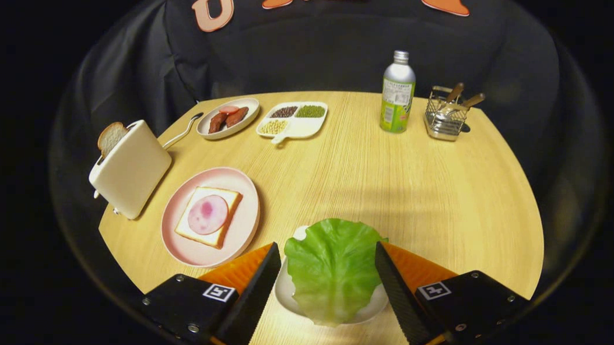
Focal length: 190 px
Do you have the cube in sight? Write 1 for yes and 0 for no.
0

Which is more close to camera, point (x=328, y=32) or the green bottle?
the green bottle

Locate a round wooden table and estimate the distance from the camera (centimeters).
(x=417, y=185), 27 cm

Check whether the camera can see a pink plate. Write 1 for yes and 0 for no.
1

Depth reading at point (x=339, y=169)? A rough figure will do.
around 32 cm

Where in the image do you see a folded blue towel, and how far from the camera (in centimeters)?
I can't answer that: there isn't a folded blue towel in the photo.

